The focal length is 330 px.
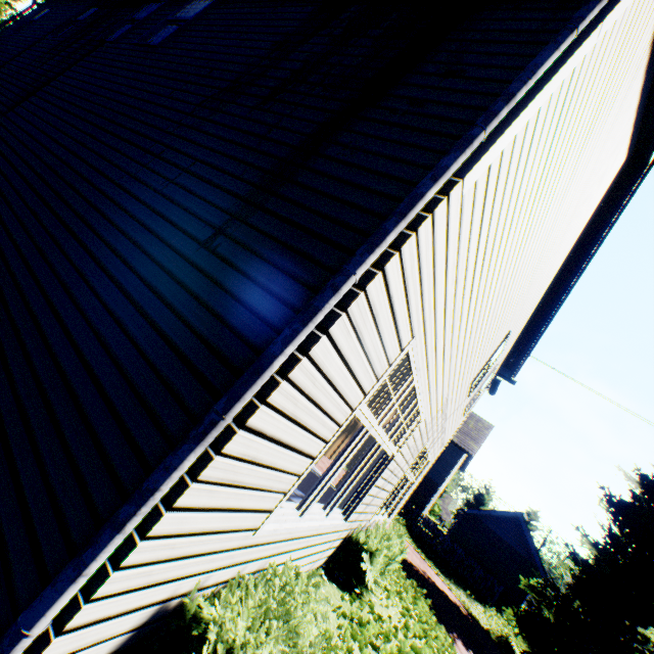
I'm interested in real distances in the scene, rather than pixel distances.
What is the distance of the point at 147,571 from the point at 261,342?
1335mm

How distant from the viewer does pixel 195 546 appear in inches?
77.2

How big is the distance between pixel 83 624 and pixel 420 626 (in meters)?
6.80

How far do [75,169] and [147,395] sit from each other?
3665 mm

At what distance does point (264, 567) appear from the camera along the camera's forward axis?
3148 mm

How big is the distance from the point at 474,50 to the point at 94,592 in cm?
440

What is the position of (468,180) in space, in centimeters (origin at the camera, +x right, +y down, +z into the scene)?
(91, -95, 211)

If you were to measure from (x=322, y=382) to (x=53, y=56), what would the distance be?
1061cm

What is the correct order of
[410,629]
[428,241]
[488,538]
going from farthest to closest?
1. [488,538]
2. [410,629]
3. [428,241]

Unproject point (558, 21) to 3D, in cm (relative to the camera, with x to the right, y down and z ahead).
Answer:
(184, -242, 259)

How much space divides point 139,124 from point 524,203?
15.1 ft

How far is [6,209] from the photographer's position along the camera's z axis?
3.98 metres

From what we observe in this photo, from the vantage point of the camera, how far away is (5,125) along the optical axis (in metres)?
5.87

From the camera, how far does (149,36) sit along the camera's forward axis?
19.6 ft

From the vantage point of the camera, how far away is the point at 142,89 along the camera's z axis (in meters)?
4.67

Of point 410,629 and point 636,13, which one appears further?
point 410,629

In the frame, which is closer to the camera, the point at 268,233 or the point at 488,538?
the point at 268,233

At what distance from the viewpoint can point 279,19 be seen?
14.5 feet

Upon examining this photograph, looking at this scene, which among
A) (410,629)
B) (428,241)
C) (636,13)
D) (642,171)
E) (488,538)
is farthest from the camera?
(488,538)

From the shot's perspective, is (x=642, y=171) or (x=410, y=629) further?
(x=642, y=171)

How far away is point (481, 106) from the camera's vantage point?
2.37 m

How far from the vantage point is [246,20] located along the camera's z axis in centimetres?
481

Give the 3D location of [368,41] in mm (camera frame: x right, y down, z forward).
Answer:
(427, -2948, 3375)
